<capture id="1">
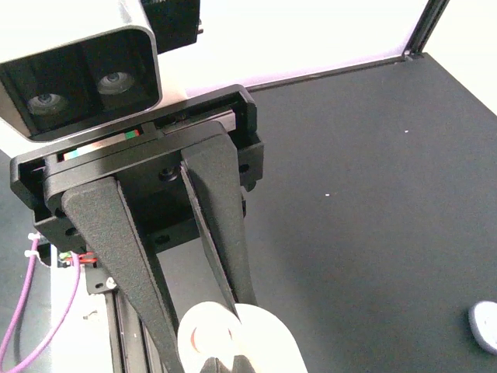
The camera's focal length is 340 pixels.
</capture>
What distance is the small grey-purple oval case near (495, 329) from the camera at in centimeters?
Approximately 43.5 cm.
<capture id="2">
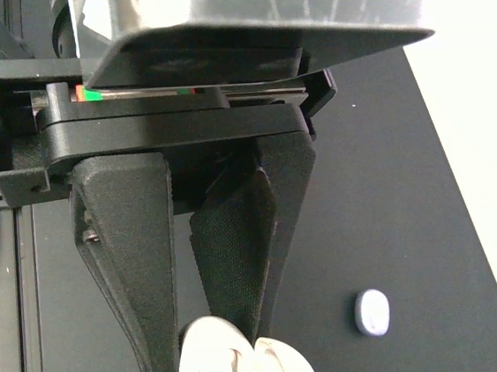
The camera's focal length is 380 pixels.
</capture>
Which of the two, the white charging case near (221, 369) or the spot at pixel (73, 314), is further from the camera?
The spot at pixel (73, 314).
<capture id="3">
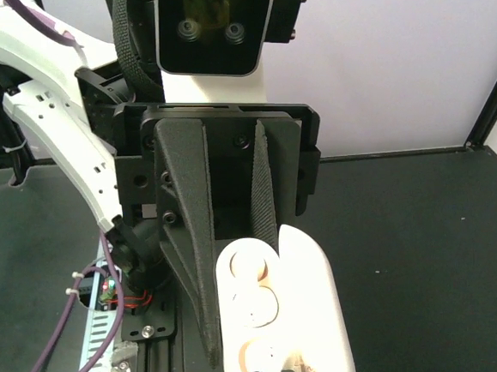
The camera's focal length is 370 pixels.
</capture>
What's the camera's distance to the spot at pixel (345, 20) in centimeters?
Approximately 64.9 cm.
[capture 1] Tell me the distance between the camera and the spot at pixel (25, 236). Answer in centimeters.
Approximately 48.0 cm.
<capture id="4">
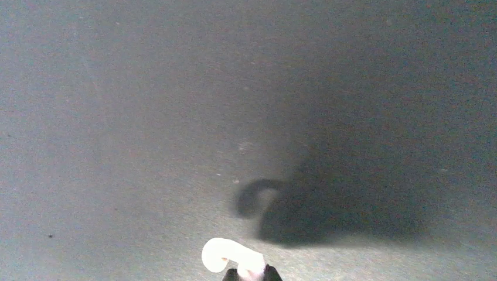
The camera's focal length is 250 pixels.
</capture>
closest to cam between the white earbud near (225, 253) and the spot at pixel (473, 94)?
The spot at pixel (473, 94).
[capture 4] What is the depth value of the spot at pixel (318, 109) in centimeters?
Approximately 10.7 cm.
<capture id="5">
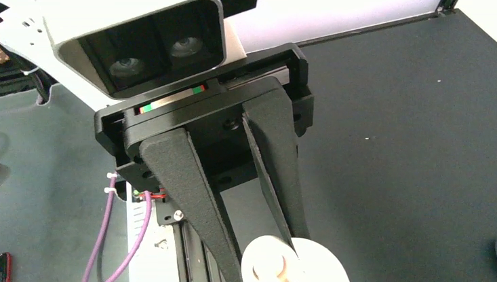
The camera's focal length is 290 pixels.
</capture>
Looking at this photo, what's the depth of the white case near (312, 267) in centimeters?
Approximately 11.8 cm.
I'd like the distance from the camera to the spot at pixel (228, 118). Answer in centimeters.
Approximately 12.7 cm.
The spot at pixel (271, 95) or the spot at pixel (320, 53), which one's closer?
The spot at pixel (271, 95).
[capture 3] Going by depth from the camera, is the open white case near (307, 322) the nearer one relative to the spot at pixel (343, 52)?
Yes.
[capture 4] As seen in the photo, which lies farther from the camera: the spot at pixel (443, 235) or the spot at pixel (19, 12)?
The spot at pixel (19, 12).
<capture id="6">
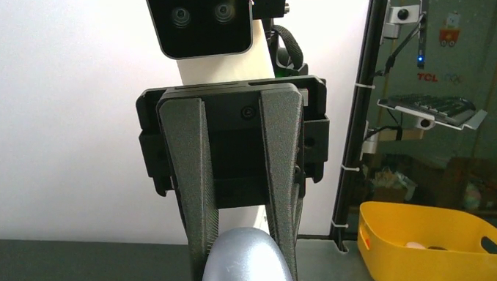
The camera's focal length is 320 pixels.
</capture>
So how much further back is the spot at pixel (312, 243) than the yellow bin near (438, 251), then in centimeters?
Approximately 20.6 cm.
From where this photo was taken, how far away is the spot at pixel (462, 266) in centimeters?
Approximately 63.2 cm.
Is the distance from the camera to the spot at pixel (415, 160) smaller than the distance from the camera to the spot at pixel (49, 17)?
No.
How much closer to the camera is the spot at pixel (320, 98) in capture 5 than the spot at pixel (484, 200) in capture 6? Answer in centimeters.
242.9 cm.
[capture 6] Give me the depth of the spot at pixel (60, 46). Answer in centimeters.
Approximately 69.1 cm.
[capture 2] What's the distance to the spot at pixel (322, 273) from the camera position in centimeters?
Approximately 53.2 cm.
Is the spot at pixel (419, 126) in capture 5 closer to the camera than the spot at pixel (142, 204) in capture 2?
No.
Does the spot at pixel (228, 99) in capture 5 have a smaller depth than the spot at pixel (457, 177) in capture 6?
Yes.
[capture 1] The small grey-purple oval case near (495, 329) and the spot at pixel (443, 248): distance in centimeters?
Approximately 12.0 cm.
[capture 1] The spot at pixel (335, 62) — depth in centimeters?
Approximately 82.8 cm.
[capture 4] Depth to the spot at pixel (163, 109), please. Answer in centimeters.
Approximately 13.5 cm.
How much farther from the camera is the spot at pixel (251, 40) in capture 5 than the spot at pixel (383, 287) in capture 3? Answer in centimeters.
17.1 cm.
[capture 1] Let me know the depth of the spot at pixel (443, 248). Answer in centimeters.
Approximately 52.1 cm.
